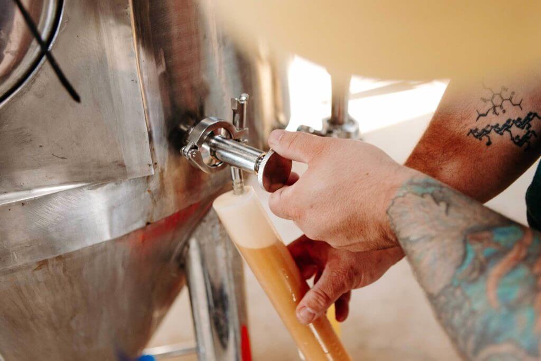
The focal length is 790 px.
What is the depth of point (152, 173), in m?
0.708
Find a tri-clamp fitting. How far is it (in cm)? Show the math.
Position in the image: (234, 151)
Opposite edges: (190, 128), (286, 180)
Size in the image = √((286 - 190)² + (180 - 128)²) = 109 px
Actual size ≈ 9.8 cm
Distance = focal length · actual size / size in the image = 790 · 9.8 / 109 = 71.0 cm
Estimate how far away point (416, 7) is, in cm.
53.1
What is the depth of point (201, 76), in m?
0.714
